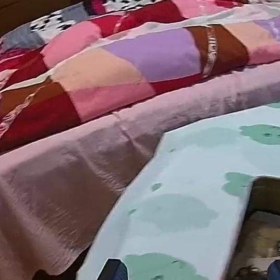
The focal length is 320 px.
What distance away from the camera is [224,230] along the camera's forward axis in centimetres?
23.0

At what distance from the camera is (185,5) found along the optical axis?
1.20 metres

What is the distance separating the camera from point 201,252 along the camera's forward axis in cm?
21.5

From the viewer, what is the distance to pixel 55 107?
30.30 inches

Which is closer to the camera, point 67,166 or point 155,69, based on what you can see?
point 67,166

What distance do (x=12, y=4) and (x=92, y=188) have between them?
267.4cm

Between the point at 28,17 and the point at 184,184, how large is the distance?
3.08 metres

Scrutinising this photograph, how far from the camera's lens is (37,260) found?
0.78 meters

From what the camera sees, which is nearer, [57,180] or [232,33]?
[57,180]

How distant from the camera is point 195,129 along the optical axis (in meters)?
0.38

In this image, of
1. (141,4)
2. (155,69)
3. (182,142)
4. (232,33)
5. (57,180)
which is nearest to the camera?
(182,142)

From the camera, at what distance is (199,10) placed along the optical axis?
1.18 m

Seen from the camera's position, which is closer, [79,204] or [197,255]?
[197,255]

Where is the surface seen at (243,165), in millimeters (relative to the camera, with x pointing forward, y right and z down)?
(298, 100, 23)

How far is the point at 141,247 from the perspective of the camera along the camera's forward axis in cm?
23.0

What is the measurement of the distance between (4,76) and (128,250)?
1.07 m

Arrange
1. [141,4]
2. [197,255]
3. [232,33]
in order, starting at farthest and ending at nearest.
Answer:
1. [141,4]
2. [232,33]
3. [197,255]

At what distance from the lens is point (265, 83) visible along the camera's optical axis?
0.91 meters

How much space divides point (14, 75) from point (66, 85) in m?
0.38

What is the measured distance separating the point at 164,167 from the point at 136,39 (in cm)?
66.7

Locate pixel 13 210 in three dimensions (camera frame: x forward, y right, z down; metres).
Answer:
(0.713, -0.307, 0.156)

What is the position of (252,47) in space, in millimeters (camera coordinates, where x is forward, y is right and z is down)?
(962, 348, -306)

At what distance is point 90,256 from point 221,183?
0.14 meters
